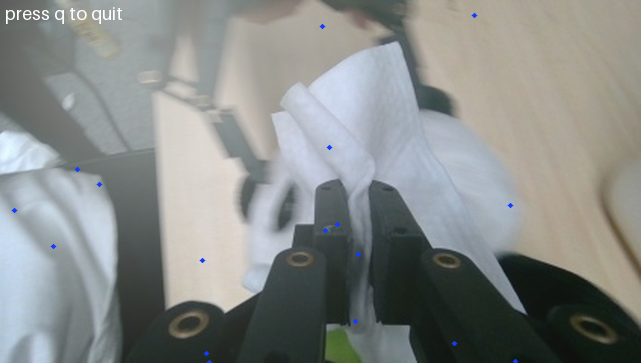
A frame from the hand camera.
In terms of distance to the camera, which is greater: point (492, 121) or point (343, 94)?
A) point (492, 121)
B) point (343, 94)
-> A
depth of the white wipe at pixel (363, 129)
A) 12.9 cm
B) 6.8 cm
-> A
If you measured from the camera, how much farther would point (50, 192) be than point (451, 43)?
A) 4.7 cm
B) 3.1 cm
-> A
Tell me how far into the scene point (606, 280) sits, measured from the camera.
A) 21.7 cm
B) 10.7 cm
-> A
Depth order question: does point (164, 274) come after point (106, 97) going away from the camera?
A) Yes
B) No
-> B
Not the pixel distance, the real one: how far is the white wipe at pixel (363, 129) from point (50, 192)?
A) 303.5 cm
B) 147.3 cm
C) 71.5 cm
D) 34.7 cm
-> D
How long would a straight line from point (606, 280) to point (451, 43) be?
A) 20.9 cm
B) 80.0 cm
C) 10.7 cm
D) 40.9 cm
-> A
